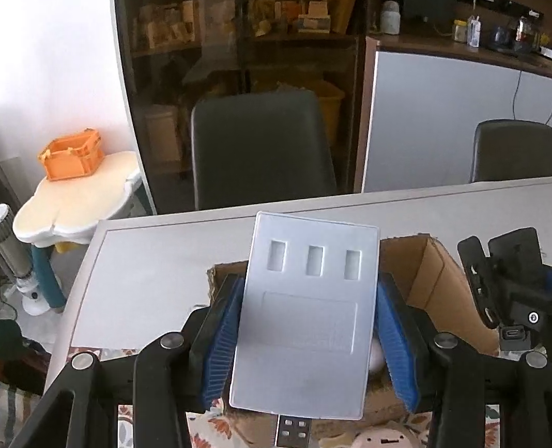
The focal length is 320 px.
Question: Is the open cardboard box at <435, 289> more remote from the camera than point <165, 212>?
Answer: no

Question: Is the flat silver-grey card reader at <309, 314> more remote from the camera than the orange crate at <72, 159>?
Answer: no

Question: Is point <183, 1> more remote from the camera than point <83, 75>?
Answer: no

Question: Is point <287, 134> more remote from the camera than point <424, 32>?
Answer: no

Question: Is point <443, 110> more remote from the camera than point <101, 121>?
Answer: no

Question: Distance of the orange crate at <72, 159> relative to point <183, 1> (cm)?
Answer: 83.3 cm

